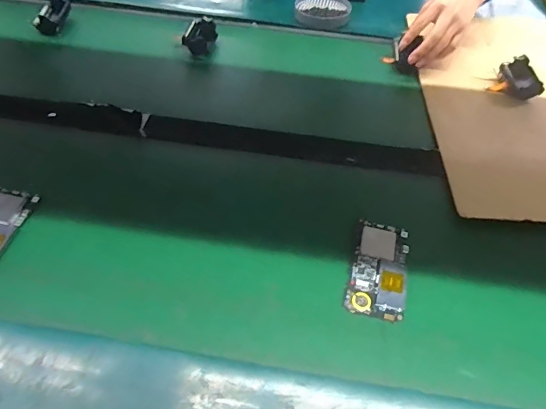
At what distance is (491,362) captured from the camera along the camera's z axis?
0.402 meters

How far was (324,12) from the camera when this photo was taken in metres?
0.794

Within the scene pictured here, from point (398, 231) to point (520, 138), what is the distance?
27.1 centimetres

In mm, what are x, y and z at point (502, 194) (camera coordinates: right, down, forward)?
(314, -14, 540)

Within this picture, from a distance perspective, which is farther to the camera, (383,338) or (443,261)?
(443,261)

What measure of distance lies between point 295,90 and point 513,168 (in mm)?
404

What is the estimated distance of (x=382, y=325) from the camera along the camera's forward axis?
17.04 inches

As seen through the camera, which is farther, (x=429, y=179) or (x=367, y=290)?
(x=429, y=179)

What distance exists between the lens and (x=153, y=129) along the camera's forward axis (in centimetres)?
62.5

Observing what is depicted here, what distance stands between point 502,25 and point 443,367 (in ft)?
2.325

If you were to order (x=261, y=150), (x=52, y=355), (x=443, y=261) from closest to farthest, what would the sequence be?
(x=52, y=355) → (x=443, y=261) → (x=261, y=150)

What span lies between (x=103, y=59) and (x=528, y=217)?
78.7 centimetres

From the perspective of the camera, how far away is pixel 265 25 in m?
0.791

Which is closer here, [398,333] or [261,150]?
[398,333]

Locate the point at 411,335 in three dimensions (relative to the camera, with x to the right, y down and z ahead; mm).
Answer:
(149, 141, 425)

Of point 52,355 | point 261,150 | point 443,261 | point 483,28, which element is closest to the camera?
point 52,355

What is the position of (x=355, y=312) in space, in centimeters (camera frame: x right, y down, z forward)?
(9.2, 12.0, 44.0)

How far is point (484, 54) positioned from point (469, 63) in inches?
1.56

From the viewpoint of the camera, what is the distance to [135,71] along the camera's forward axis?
772 mm

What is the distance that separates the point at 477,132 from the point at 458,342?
1.149 feet

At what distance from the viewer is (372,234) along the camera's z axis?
49.4cm

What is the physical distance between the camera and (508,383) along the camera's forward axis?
1.270ft

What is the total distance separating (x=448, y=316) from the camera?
0.436 metres
